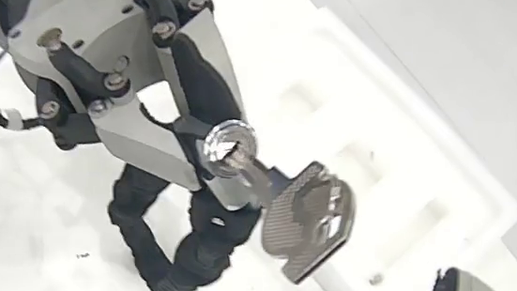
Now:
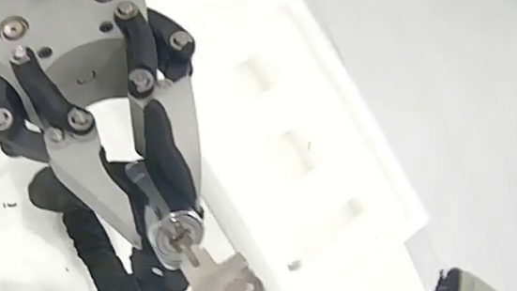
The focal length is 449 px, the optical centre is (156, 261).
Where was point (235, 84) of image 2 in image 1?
[283, 108]
